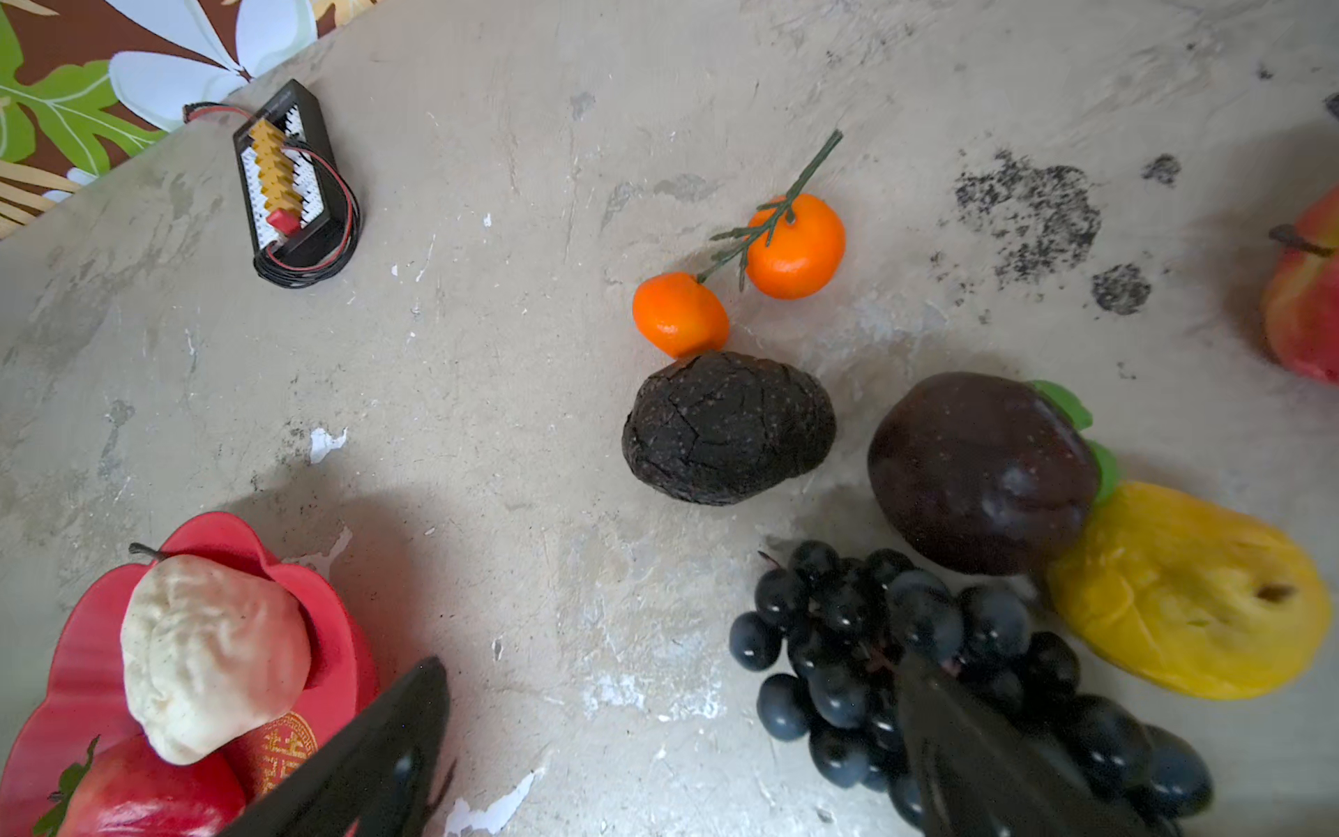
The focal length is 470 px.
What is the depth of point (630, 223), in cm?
25.4
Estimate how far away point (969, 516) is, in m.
0.133
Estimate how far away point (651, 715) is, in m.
0.202
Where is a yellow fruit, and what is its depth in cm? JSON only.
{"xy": [1192, 594], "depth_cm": 11.7}
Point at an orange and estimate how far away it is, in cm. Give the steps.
Location: (681, 318)
Opposite edges: (636, 323), (721, 305)
Size in the image = sqrt((721 - 636)^2 + (323 - 305)^2) = 87 px
Real size: about 3.7 cm
Depth = focal length * real size / size in the image = 470 * 3.7 / 87 = 20.0 cm
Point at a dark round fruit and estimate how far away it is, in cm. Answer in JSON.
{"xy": [755, 640], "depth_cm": 16.0}
